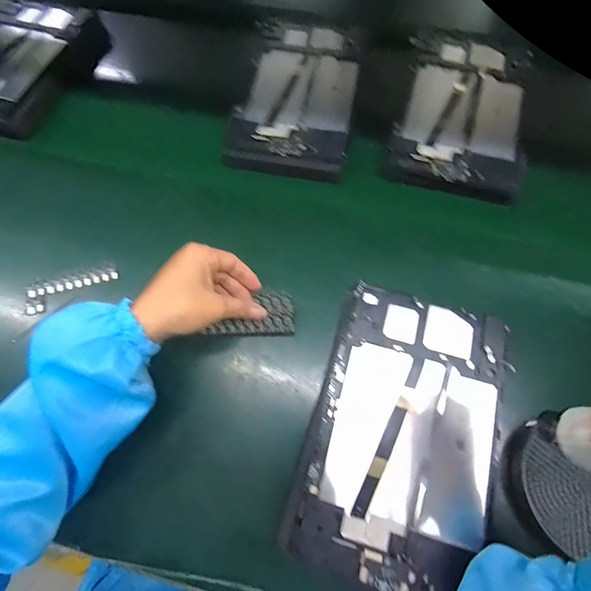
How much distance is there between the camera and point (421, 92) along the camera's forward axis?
42.2cm

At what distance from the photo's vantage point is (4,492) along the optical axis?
0.237m

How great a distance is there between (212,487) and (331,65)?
54.8 cm

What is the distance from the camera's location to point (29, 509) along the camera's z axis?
9.73 inches

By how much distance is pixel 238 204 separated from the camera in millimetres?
669

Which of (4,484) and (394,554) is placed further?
(394,554)

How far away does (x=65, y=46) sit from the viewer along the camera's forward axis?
0.490 metres

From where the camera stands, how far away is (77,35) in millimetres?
501

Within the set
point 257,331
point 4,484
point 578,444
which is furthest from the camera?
point 257,331

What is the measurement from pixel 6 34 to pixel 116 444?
0.616m

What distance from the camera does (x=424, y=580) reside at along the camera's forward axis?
0.850ft

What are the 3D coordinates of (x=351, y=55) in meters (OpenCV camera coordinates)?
(0.083, -0.351, 0.493)

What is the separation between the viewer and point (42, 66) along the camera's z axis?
477mm

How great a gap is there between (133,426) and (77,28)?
580mm

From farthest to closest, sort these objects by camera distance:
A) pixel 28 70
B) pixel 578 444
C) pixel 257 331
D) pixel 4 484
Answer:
pixel 28 70, pixel 257 331, pixel 4 484, pixel 578 444

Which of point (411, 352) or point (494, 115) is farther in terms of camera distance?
point (494, 115)

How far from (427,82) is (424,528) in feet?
1.596

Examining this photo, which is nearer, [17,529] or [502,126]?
[17,529]

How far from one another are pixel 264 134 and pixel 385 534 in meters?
0.429

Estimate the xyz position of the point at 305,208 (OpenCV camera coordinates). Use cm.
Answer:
(1.8, -16.4, 63.5)

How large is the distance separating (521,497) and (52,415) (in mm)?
378

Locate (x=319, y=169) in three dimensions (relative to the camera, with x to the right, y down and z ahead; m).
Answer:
(0.028, -0.151, 0.404)

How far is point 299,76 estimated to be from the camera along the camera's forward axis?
17.76 inches
